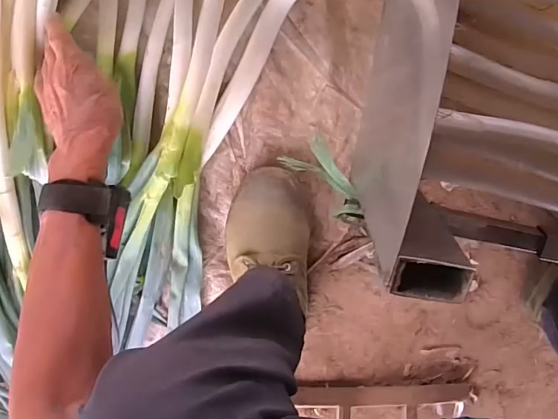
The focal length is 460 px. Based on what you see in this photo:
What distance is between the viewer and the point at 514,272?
61.1 centimetres

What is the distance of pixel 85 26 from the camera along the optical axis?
0.487 m

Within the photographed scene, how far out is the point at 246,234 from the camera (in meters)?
0.557

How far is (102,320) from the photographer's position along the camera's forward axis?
1.048ft

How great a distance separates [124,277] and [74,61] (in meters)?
0.287

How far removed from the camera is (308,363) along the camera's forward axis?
67.7 cm

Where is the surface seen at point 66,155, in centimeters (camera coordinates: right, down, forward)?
(-17.9, -4.6, 35.5)

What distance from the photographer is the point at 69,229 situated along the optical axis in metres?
0.332

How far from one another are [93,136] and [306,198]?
10.97 inches

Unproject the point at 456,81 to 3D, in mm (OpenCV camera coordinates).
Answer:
(121, -86, 284)

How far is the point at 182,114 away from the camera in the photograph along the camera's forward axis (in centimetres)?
47.7

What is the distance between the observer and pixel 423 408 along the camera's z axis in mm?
711

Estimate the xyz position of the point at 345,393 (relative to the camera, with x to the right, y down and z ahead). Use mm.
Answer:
(108, 286, 671)

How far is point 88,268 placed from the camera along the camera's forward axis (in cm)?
32.8

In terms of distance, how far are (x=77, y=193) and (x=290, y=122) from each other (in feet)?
0.927
